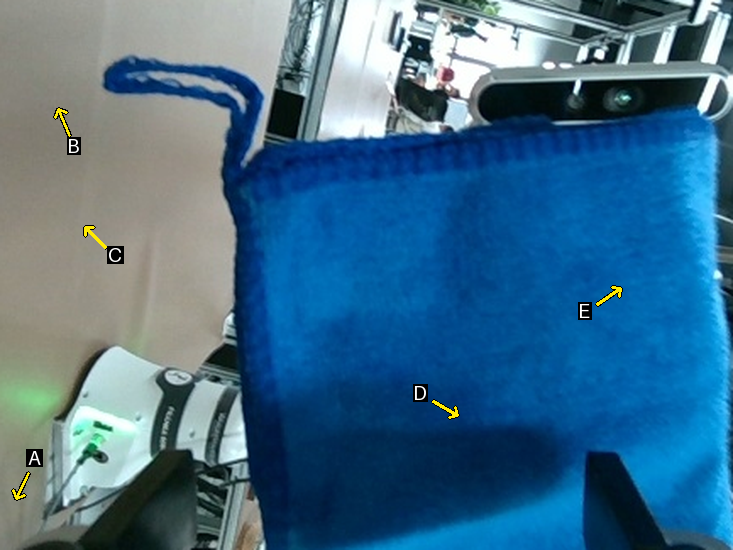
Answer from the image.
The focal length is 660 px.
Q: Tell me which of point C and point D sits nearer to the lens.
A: point D
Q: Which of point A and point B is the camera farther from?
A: point A
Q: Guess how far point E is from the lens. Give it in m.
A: 0.150 metres
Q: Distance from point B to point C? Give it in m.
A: 0.181 metres
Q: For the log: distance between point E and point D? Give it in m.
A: 0.048 metres
